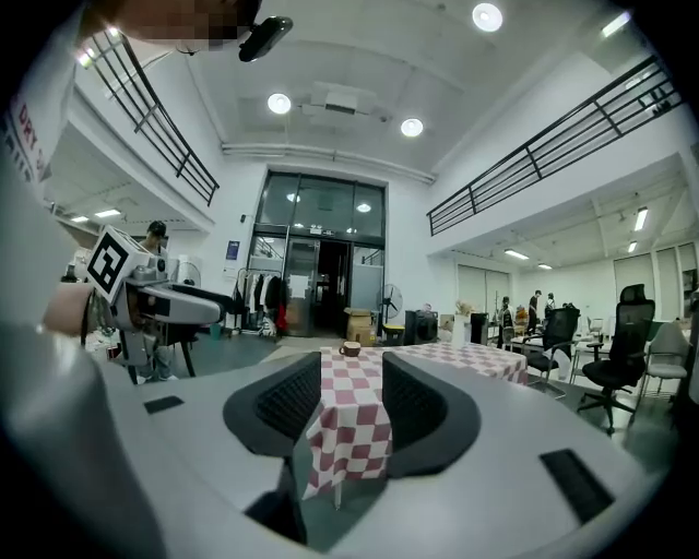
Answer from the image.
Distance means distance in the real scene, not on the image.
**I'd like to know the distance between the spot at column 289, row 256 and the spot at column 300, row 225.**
0.87 m

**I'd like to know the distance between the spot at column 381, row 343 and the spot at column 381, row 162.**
4.52 m

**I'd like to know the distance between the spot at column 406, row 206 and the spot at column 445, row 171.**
1.55 m

